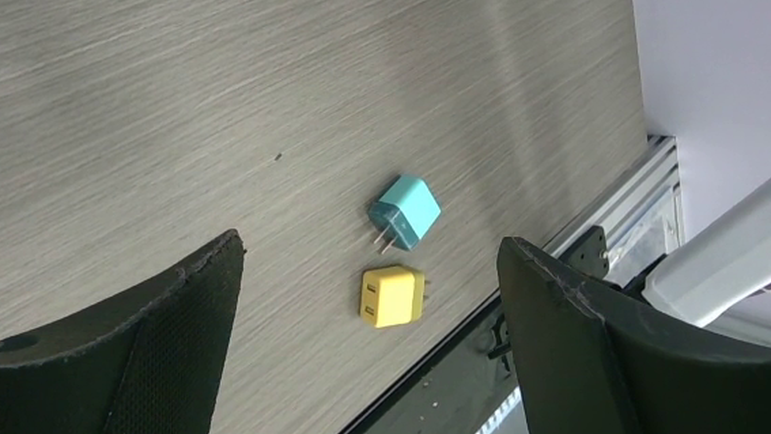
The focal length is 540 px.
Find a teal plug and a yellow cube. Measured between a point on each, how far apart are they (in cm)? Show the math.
Teal plug: pixel (404, 212), depth ≈ 40.2 cm
Yellow cube: pixel (392, 290), depth ≈ 40.7 cm
Gap in the image plane ≈ 6.0 cm
Depth gap = 40.7 - 40.2 = 0.5 cm
Straight-line distance = sqrt(gap in the image plane^2 + depth gap^2) = sqrt(6.0^2 + 0.5^2) = 6.0 cm
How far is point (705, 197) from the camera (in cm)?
75.2
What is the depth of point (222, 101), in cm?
33.1
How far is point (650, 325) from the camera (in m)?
0.081
